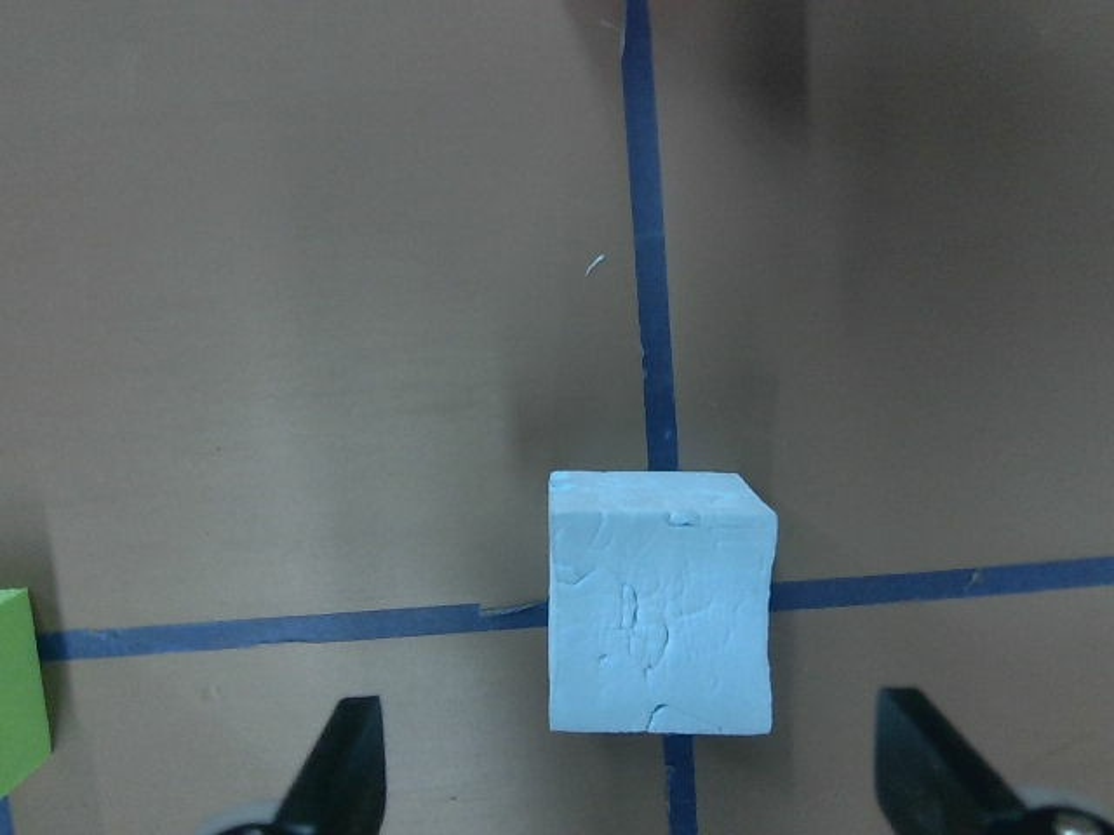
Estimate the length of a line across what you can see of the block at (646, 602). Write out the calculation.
Real size ≈ 5.6 cm
Endpoints: (551, 601), (768, 604)
Apparent size = √((768 - 551)² + (604 - 601)²) = 217 px
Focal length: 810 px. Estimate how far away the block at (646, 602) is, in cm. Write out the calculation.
Distance from the camera = focal length × real size / apparent size = 810 × 5.6 / 217 = 20.9 cm
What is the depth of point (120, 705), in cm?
27.7
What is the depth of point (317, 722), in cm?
27.7
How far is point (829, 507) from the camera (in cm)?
26.5
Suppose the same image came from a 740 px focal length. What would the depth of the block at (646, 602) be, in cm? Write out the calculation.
Distance from the camera = focal length × real size / apparent size = 740 × 5.6 / 217 = 19.1 cm
